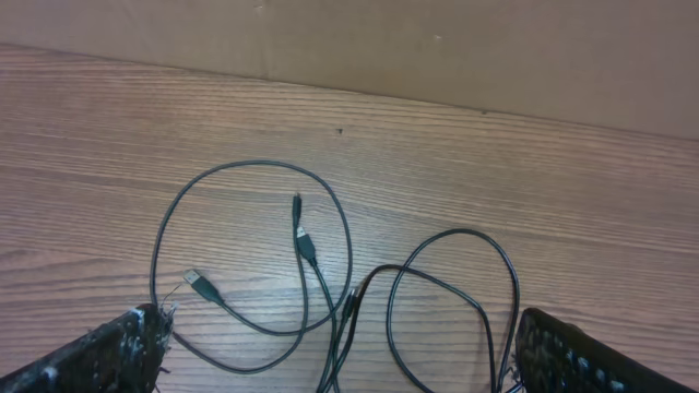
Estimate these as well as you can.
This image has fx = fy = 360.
How far must the jaws travel forward to reach the level of the small connector at (202, 285) (inches)?
Answer:
around 9.1 inches
Lateral offset direction of the small connector at (202, 285) relative to the TCP: left or right?
Answer:
left
